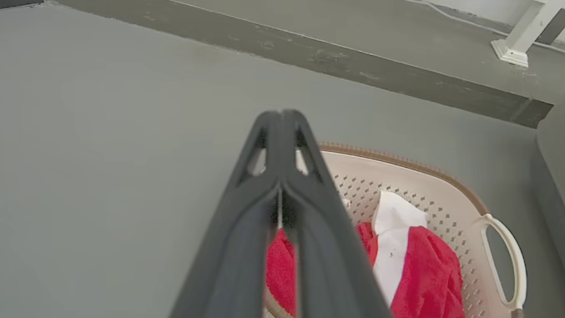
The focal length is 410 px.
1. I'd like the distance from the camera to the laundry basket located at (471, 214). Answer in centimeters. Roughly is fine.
Around 51 centimeters.
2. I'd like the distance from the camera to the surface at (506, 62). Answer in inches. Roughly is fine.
It's roughly 35 inches from the lens.
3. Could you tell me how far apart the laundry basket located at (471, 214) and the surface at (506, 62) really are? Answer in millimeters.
Around 545 millimeters.
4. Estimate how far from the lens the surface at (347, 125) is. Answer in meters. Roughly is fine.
Maybe 0.74 meters.
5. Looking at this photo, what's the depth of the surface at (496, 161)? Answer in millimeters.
Its depth is about 778 millimeters.
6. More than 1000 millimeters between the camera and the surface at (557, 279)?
No.
